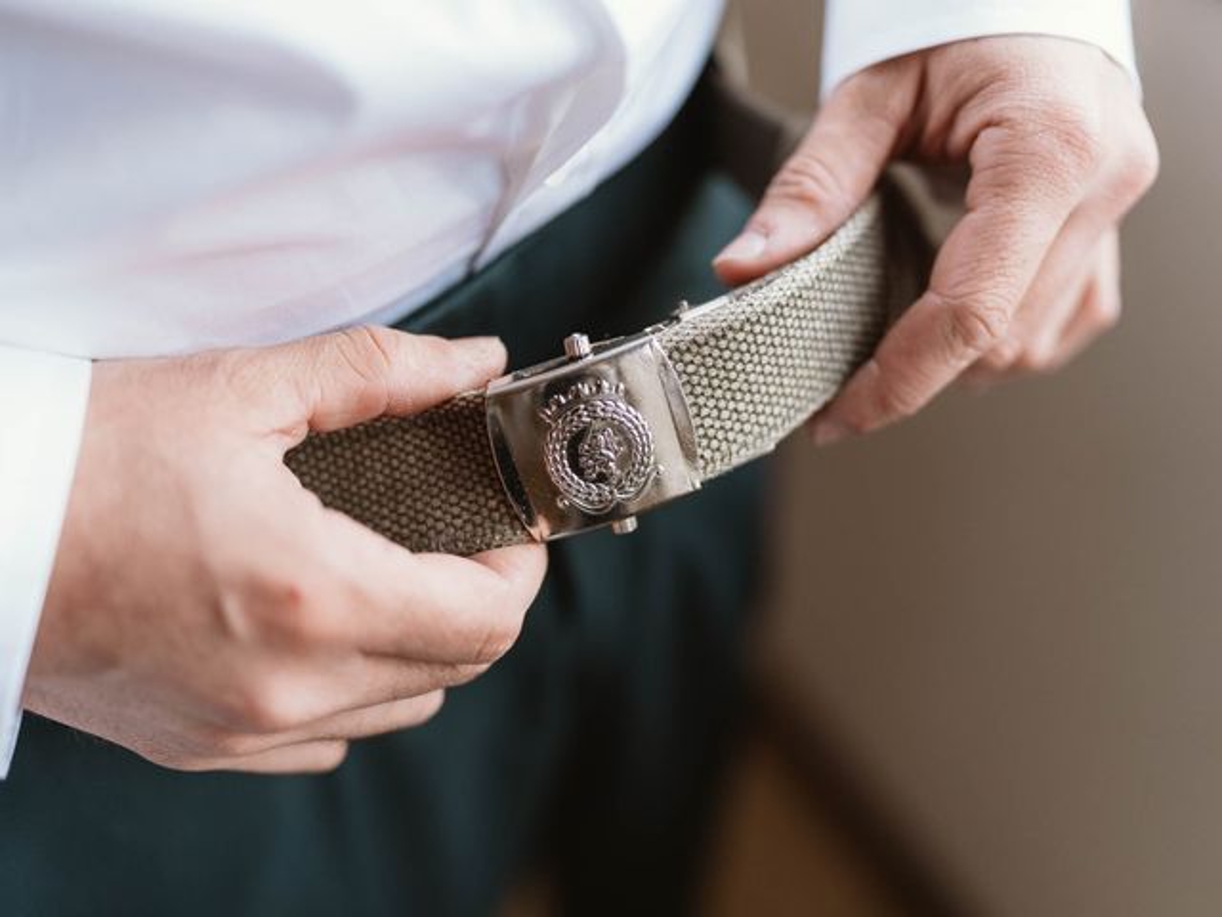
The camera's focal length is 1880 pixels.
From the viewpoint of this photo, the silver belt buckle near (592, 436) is 486 millimeters away.
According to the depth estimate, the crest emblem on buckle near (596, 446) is 487 millimeters from the camera.
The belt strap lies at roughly 485 millimeters from the camera.
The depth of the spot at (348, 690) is 481 millimeters.
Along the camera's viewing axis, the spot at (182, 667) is 462 millimeters out.
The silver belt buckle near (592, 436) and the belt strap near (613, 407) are 9 millimeters apart.
